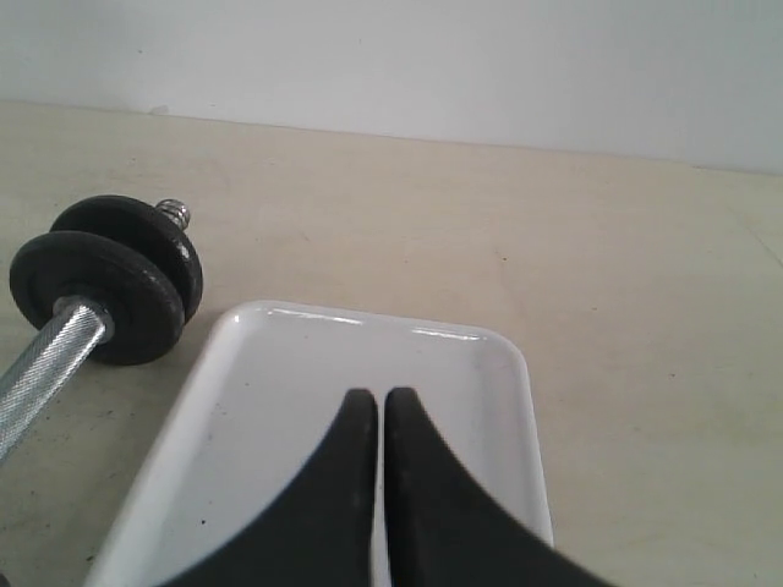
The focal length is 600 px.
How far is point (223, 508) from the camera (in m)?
0.290
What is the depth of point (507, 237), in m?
0.519
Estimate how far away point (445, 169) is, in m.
0.619
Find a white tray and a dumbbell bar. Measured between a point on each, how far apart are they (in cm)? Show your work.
White tray: at (257, 406), depth: about 34.3 cm
Dumbbell bar: at (110, 284), depth: about 31.1 cm
Difference across the image: about 9.8 cm
Depth difference = 34.3 - 31.1 = 3.2 cm
Total distance = sqrt(difference across the image^2 + depth difference^2) = sqrt(9.8^2 + 3.2^2) = 10.3 cm
